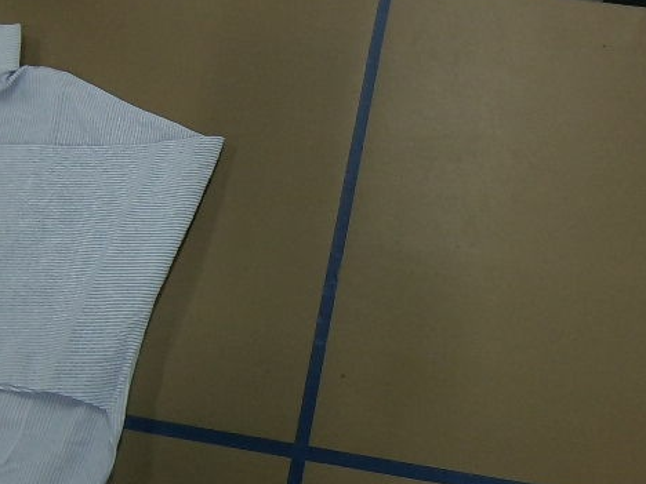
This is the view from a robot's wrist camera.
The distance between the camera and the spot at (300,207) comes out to 496 mm.
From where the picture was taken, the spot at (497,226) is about 485 mm away.
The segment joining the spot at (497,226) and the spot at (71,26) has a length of 394 mm.
